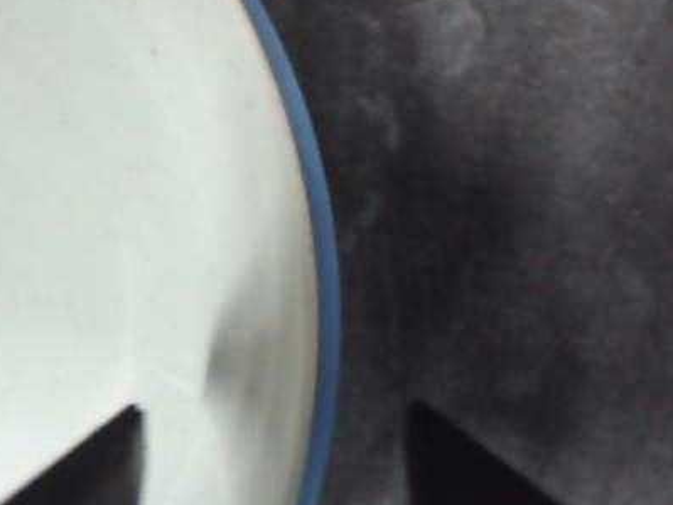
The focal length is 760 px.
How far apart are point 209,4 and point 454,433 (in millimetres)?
75

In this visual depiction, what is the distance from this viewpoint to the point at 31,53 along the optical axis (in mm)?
140

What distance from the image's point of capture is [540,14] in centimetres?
13.0

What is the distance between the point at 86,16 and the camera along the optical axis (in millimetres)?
135

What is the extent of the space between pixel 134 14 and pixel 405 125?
0.168 feet

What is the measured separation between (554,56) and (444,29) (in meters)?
0.019

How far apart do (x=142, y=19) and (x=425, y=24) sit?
0.162 ft

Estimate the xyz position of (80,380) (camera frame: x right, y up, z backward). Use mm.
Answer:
(-48, -24, -140)

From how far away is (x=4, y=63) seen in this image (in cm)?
14.2

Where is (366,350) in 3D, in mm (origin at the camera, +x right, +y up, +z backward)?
(5, -18, -138)

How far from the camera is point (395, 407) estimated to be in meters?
0.137

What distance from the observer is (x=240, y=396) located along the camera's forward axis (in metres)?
0.126

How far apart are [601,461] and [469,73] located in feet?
0.222

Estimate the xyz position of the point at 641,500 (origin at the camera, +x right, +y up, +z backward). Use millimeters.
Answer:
(48, -39, -126)

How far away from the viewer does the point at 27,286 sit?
0.143m

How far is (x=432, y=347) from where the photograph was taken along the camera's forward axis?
13.5cm

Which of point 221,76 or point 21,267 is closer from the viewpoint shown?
point 221,76

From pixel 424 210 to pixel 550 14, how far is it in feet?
0.125

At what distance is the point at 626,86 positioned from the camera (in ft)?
0.416
